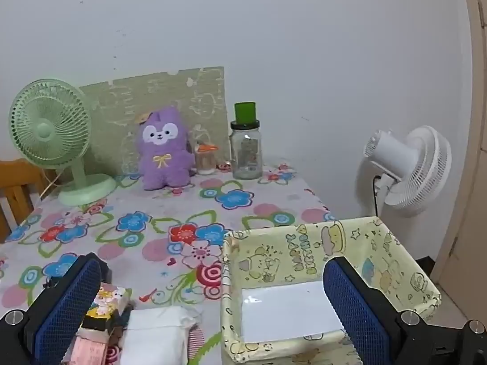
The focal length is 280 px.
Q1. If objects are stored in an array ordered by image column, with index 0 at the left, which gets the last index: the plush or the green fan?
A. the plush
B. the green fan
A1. A

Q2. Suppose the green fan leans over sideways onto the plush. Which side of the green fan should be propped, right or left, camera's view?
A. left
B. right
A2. B

